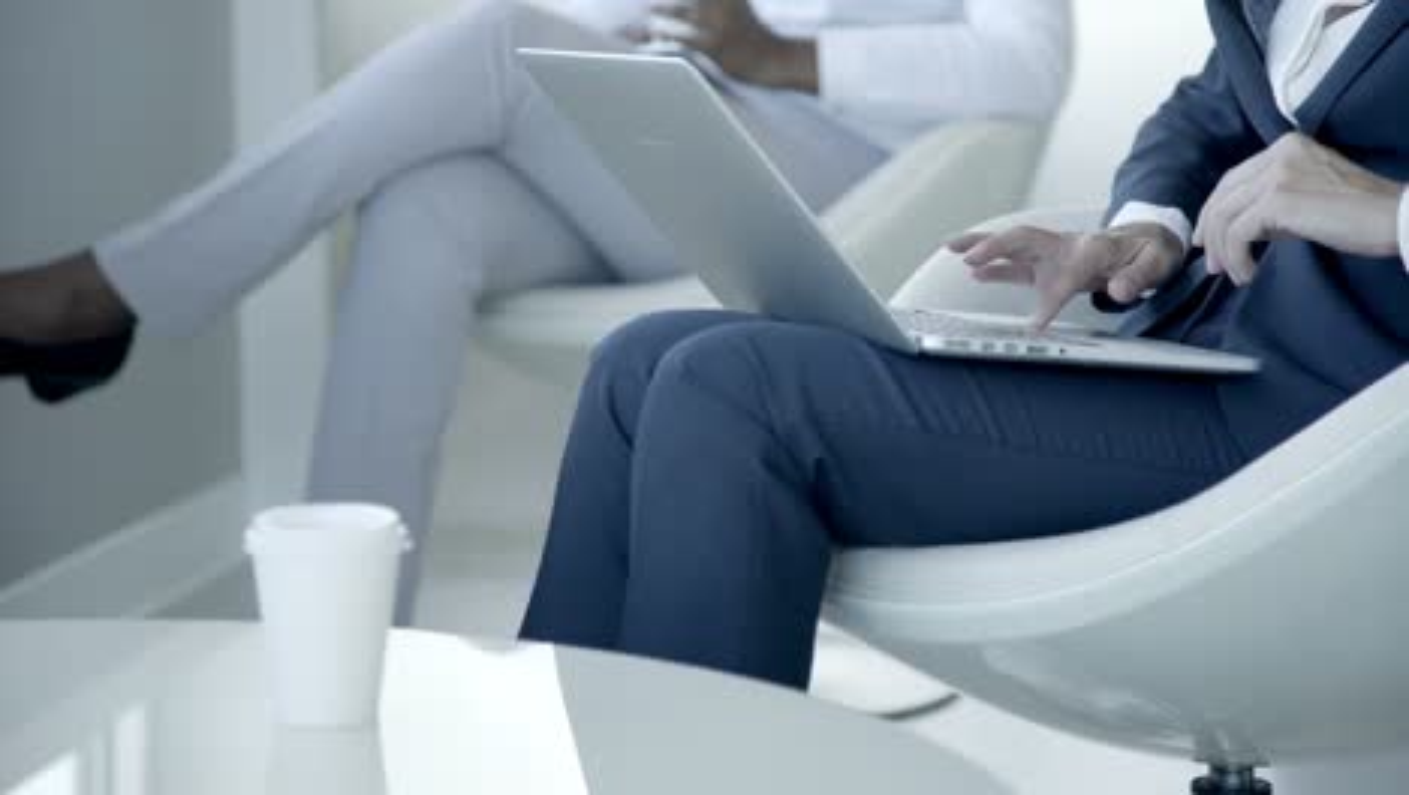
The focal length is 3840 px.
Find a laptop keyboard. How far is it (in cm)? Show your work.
Pixel: (979, 329)
Endpoints: (892, 314), (1097, 344)
Span in the image = √((1097 − 892)² + (344 − 314)²) = 207 px
True span ≈ 14.3 cm
Distance = focal length × true span / span in the image = 3840 × 14.3 / 207 = 265.3 cm
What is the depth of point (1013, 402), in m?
2.58
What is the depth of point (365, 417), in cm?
371.5
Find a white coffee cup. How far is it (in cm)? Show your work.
Pixel: (326, 606)
Endpoints: (326, 727), (329, 504)
Span in the image = √((329 − 326)² + (727 − 504)²) = 223 px
True span ≈ 11.7 cm
Distance = focal length × true span / span in the image = 3840 × 11.7 / 223 = 201.5 cm
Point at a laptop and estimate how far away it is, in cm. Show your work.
Pixel: (778, 224)
Endpoints: (525, 61), (1253, 368)
Span in the image = √((1253 − 525)² + (368 − 61)²) = 790 px
True span ≈ 53.0 cm
Distance = focal length × true span / span in the image = 3840 × 53.0 / 790 = 257.6 cm
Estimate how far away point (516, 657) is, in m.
2.12
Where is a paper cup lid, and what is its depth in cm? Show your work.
Pixel: (326, 531)
Endpoints: (245, 534), (404, 528)
Span in the image = √((404 − 245)² + (534 − 528)²) = 159 px
True span ≈ 8.4 cm
Distance = focal length × true span / span in the image = 3840 × 8.4 / 159 = 202.9 cm
